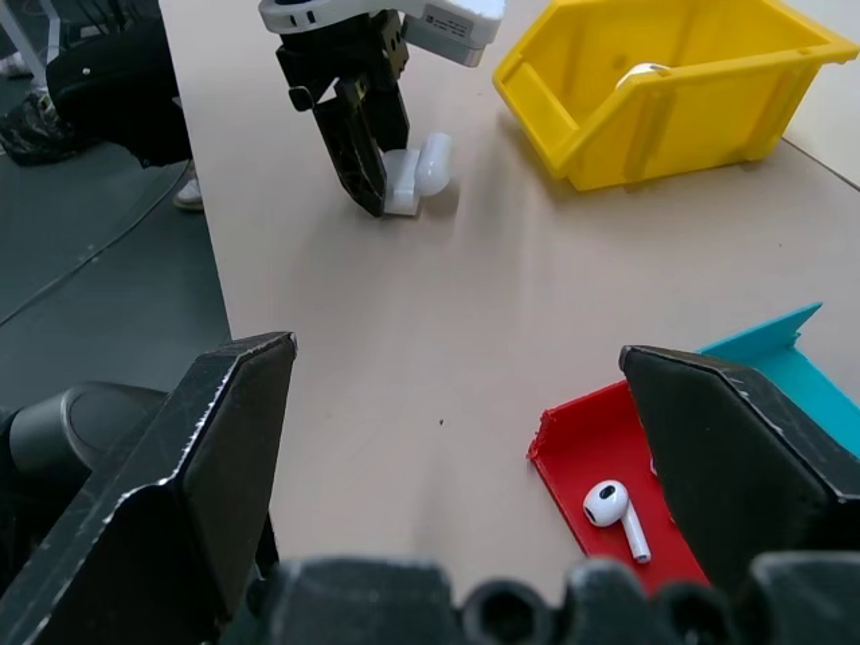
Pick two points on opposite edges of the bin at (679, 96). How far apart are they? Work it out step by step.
Actual span ≈ 17.7 cm
Edge pixels: (500, 96), (804, 96)
Span in pixels = 804 - 500 = 304 px
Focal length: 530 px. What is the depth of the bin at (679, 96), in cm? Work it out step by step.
Depth = focal length · actual span / span in pixels = 530 · 17.7 / 304 = 30.9 cm
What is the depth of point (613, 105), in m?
0.275
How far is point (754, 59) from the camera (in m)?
0.282
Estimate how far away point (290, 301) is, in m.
0.279
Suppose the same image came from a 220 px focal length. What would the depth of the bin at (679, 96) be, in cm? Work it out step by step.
Depth = focal length · actual span / span in pixels = 220 · 17.7 / 304 = 12.8 cm
